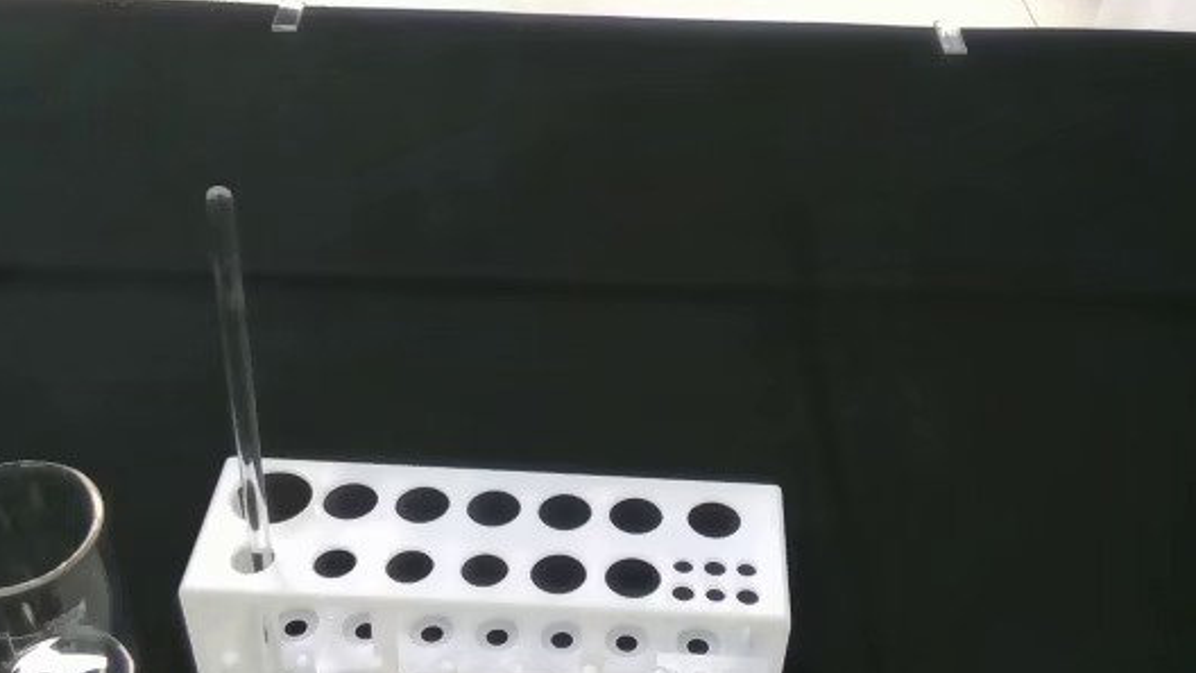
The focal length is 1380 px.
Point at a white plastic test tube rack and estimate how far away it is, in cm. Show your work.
Location: (508, 640)
Edges: (189, 626), (784, 651)
Span in pixels = √((784 − 189)² + (651 − 626)²) = 596 px
Real span ≈ 22.6 cm
Distance from the camera = focal length × real span ÷ span in pixels = 1380 × 22.6 ÷ 596 = 52.3 cm
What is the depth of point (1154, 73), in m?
1.056
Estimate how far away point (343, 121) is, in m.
0.931
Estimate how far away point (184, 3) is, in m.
1.041
